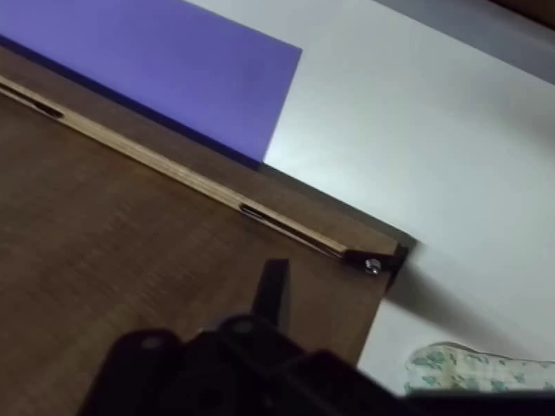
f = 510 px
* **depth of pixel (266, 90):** 0.413 m
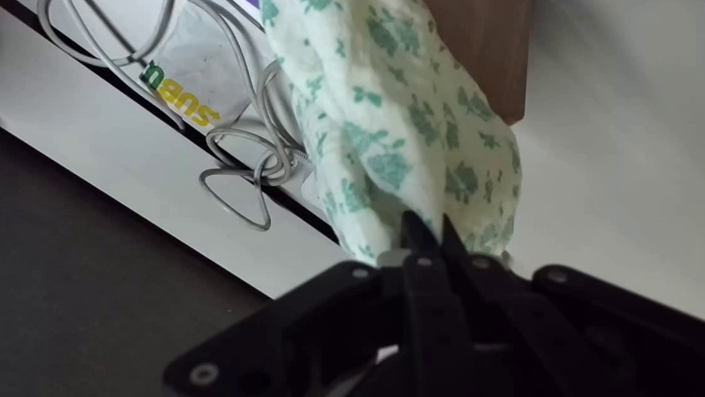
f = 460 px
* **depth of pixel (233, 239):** 0.703 m
